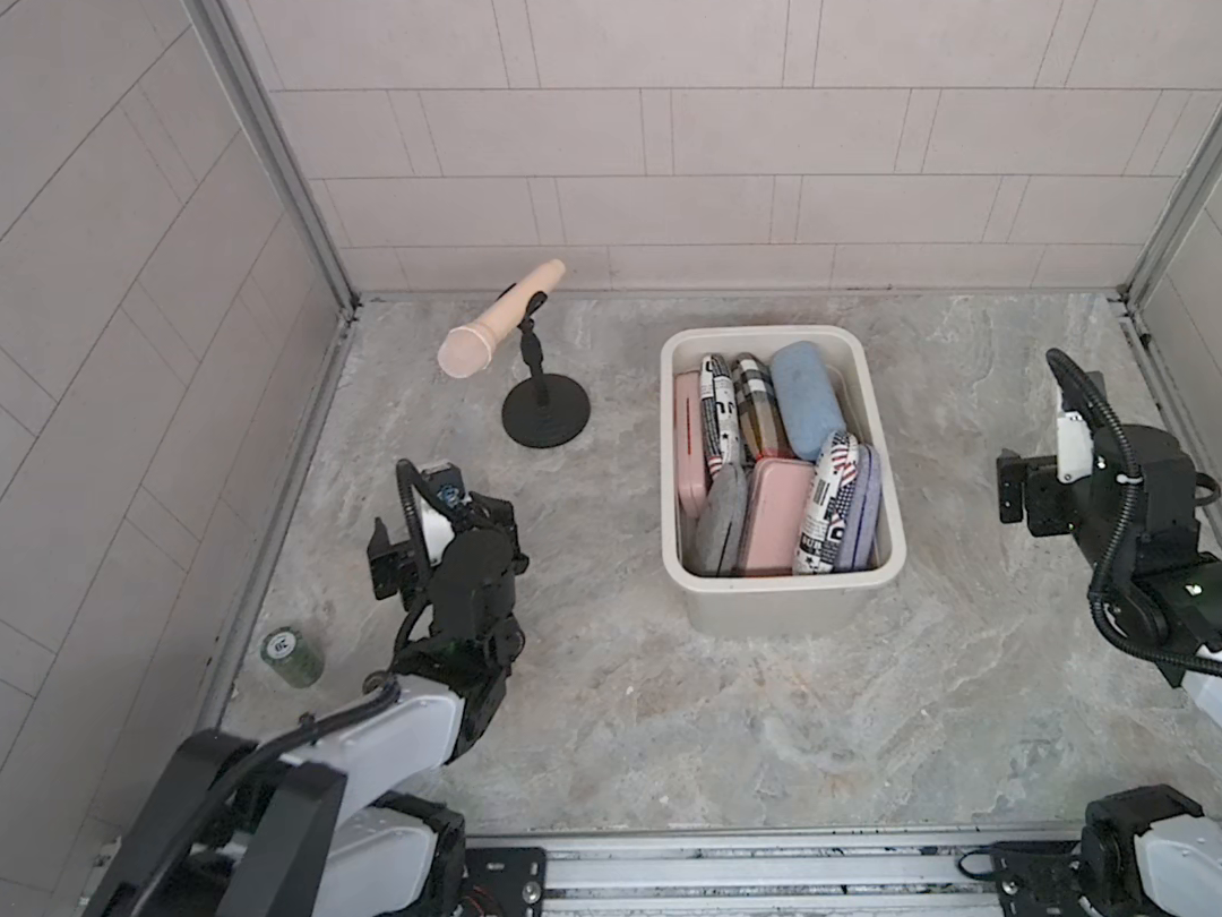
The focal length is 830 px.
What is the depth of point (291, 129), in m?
1.041
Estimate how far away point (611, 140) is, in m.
1.068
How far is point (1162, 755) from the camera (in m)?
0.820
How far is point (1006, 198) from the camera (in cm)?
114.2
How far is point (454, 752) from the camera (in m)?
0.626
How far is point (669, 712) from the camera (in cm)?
84.6
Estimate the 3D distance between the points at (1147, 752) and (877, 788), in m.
0.272
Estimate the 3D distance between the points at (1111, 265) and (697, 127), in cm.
65.8
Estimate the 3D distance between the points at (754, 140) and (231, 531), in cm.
78.9
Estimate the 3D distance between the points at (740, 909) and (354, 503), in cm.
60.8
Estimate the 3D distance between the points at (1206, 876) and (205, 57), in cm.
119.9
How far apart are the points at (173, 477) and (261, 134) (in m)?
0.433
